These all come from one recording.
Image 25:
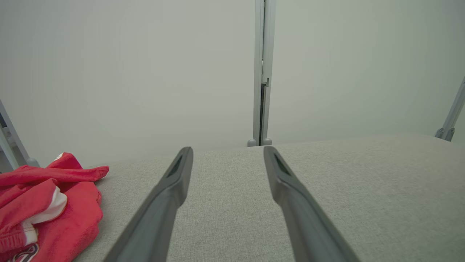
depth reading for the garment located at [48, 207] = 20 cm
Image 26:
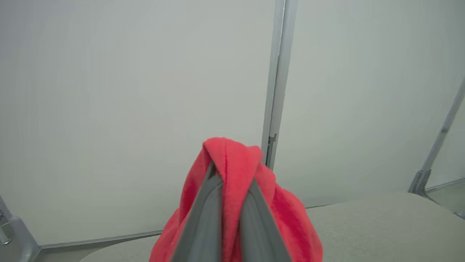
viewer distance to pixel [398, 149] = 96 cm
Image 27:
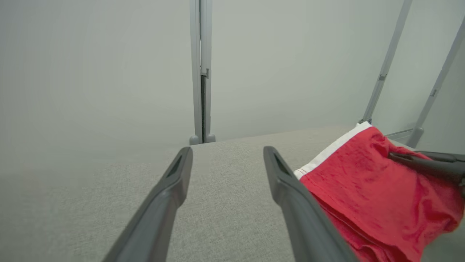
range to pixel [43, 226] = 20 cm
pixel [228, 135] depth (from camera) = 80 cm
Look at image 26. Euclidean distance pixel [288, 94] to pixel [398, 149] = 79 cm
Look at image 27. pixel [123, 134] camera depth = 62 cm
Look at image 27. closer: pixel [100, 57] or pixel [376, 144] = Pixel [376, 144]
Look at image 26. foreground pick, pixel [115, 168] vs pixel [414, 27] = Pixel [115, 168]
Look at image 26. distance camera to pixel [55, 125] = 50 cm
